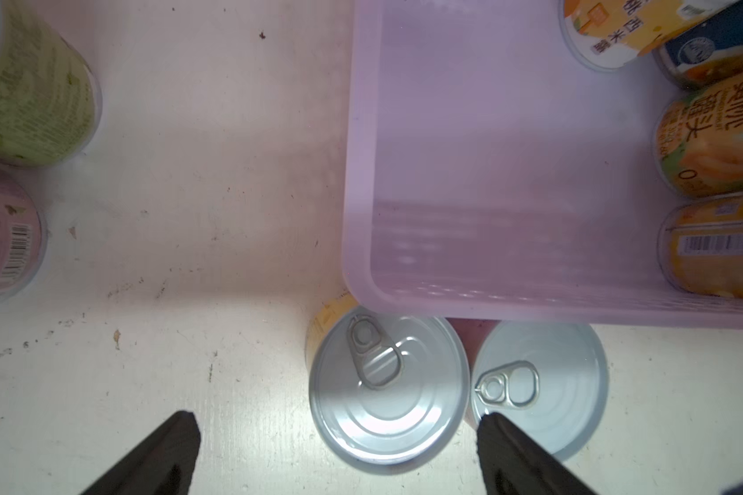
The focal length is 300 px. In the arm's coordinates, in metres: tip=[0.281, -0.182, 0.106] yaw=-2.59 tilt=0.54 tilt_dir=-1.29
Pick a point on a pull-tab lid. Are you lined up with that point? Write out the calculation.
Pull-tab lid: at (389, 368)
Where the gripper would land: (323, 385)
Offset right in the image ≈ 0.031 m
Offset up in the image ≈ 0.005 m
Image right, in the arm's axes = (cos(yaw), sin(yaw)) = (cos(-2.59), sin(-2.59)) = (-0.852, -0.524)
Image up, in the arm's axes = (-sin(yaw), cos(yaw)) = (0.524, -0.852)
Move = offset right × image right + offset up × image up = 0.031 × (-0.852, -0.524) + 0.005 × (0.524, -0.852) = (-0.024, -0.021) m
New position = tip + move = (0.281, -0.182) + (-0.024, -0.021) = (0.257, -0.203) m
Length of the move = √((-0.024)² + (-0.021)²) = 0.032 m
Lined up (within 0.02 m)? 0.032 ≥ 0.02, so no
